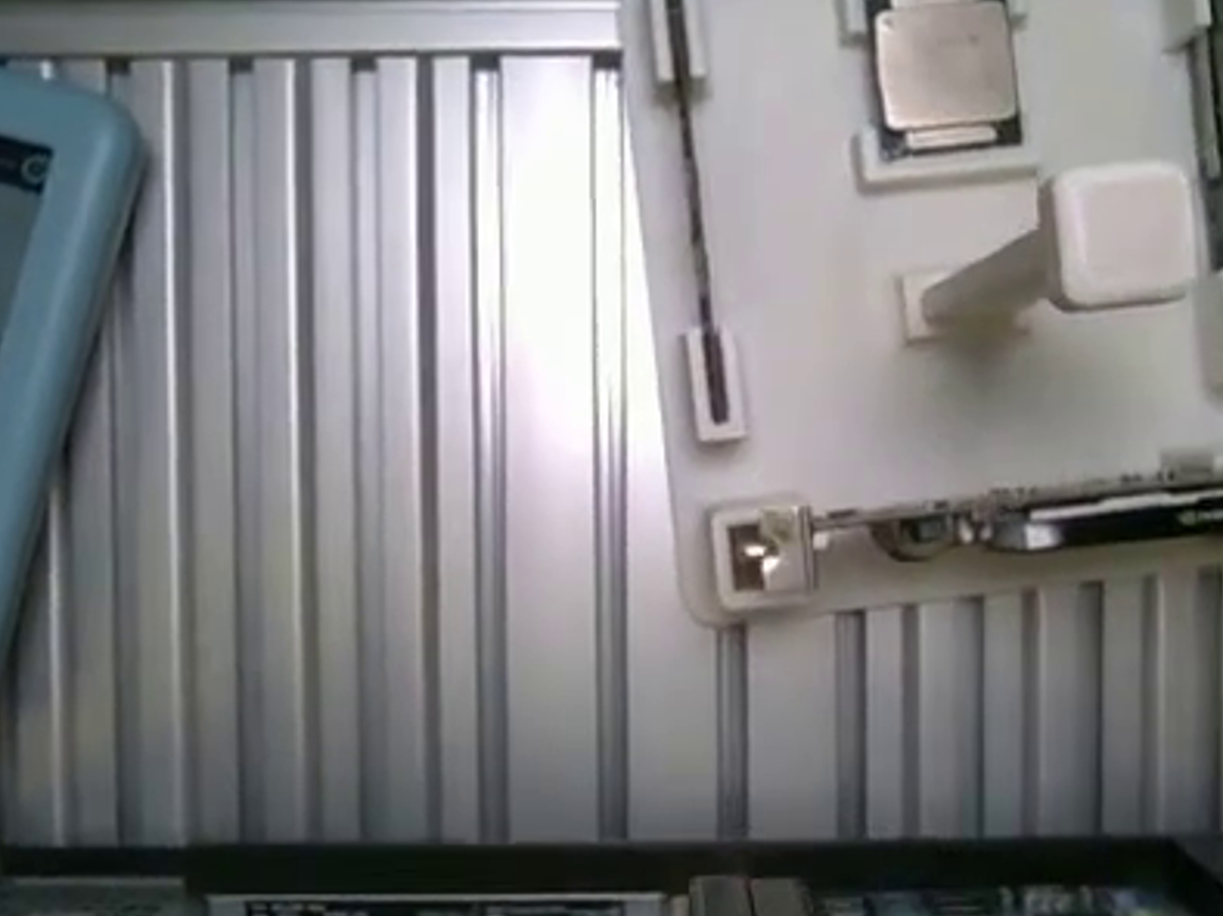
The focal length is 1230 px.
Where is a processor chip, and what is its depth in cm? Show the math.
Pixel: (945, 41)
Opposite edges: (876, 75), (1012, 61)
Size in the image = sqrt((1012 - 876)^2 + (75 - 61)^2) = 137 px
Physical size ≈ 4.2 cm
Depth = focal length * physical size / size in the image = 1230 * 4.2 / 137 = 37.7 cm
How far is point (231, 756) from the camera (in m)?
0.394
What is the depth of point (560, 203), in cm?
39.7
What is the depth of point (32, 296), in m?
0.362
